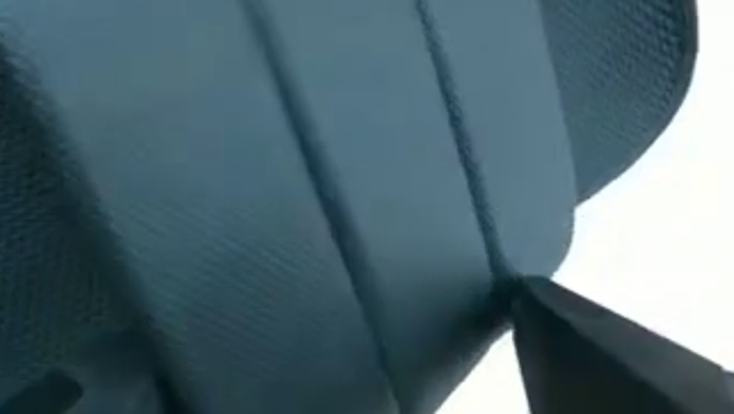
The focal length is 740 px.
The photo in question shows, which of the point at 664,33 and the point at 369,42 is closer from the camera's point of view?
the point at 369,42

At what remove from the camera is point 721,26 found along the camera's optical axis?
212mm

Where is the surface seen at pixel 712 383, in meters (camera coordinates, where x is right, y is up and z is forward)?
(0.034, -0.017, 0.076)

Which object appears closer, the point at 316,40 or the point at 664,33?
the point at 316,40

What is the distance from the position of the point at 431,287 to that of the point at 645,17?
7.1cm

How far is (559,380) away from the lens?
3.71 inches

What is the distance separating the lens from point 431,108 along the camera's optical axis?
96 mm

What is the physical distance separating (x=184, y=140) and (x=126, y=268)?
0.048 ft

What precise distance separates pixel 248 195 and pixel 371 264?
19mm

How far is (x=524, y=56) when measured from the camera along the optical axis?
107 millimetres

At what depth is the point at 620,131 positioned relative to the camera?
143 mm

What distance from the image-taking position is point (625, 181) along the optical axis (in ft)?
0.683

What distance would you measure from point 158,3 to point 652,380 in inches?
2.46

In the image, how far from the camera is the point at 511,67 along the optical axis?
104 millimetres

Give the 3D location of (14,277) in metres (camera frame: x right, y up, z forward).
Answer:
(-0.054, -0.011, 0.109)

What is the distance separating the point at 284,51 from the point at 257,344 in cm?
3.4

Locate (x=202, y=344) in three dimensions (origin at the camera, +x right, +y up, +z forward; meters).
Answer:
(-0.018, -0.015, 0.081)

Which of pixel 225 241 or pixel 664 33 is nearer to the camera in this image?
pixel 225 241

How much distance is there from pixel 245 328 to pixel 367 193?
2.2 centimetres

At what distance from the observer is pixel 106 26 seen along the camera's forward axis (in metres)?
0.072

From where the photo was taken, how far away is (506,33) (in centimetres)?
10.4
